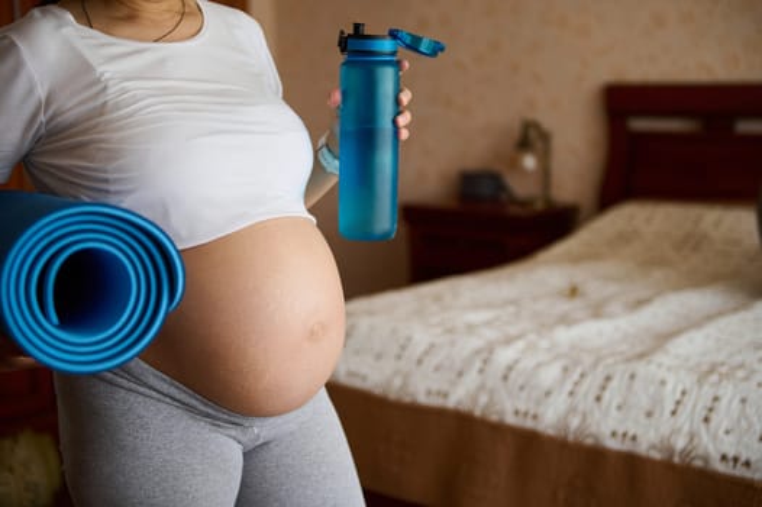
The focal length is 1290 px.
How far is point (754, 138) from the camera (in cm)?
374.9
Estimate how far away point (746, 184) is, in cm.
376.4
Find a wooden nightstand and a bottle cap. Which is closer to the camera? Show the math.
Wooden nightstand: at (478, 235), depth ≈ 405.5 cm
Bottle cap: at (417, 42), depth ≈ 146.0 cm
Compare the depths: 146.0 < 405.5
Closer to the camera: bottle cap
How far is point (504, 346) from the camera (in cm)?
233.0
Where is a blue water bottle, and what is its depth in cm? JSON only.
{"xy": [371, 128], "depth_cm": 145.0}
